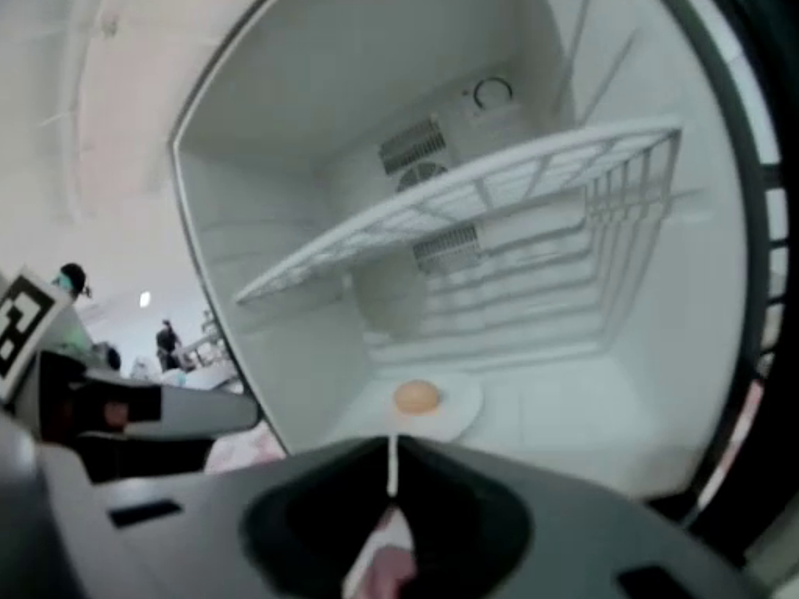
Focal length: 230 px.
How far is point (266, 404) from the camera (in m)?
0.236
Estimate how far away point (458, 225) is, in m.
0.276
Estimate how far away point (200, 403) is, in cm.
9.6
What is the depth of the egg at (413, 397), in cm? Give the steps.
Real size ≈ 5.6 cm
Endpoints: (394, 397), (440, 397)
Size in pixels = 440 - 394 = 46 px
Depth = focal length × real size / size in pixels = 230 × 5.6 / 46 = 28.0 cm
